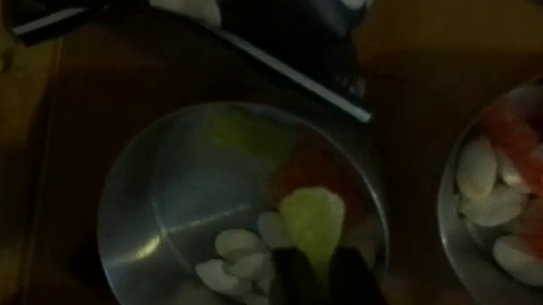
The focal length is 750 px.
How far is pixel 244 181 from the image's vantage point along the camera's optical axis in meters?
0.240

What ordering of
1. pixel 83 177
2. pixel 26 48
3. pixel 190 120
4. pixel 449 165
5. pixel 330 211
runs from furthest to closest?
pixel 83 177 → pixel 26 48 → pixel 190 120 → pixel 449 165 → pixel 330 211

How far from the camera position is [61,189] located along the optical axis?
273 mm

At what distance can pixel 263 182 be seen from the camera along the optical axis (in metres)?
0.238

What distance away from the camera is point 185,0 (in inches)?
7.18

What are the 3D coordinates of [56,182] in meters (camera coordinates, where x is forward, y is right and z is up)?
(0.273, -0.080, -0.011)

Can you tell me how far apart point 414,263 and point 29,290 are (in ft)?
0.492

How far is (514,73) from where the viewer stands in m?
0.220

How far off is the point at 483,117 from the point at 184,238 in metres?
0.105

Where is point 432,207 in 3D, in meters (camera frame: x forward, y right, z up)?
(0.233, 0.048, -0.017)

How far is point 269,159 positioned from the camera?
23.4 centimetres

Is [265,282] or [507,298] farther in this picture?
[265,282]

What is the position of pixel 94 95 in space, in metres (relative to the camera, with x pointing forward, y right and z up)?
(0.261, -0.062, 0.020)

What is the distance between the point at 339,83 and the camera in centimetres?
19.4

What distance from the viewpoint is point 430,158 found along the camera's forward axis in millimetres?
231

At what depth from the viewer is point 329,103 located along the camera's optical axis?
200mm

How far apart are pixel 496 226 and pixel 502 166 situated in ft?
0.060

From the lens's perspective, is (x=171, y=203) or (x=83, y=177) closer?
(x=171, y=203)

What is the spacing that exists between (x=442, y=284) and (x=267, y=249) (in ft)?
0.178

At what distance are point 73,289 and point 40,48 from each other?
0.094m

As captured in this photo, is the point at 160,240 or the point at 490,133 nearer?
the point at 490,133

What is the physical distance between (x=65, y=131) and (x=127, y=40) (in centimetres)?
4.2

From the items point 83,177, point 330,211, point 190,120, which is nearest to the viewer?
point 330,211
